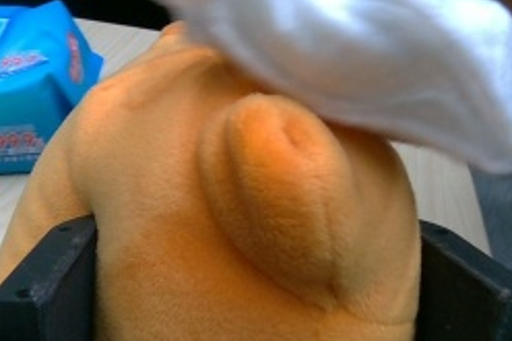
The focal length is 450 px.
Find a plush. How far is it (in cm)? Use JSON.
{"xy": [244, 195], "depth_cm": 6.7}
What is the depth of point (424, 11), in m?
0.068
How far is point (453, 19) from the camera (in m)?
0.067
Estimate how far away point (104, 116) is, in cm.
8.9
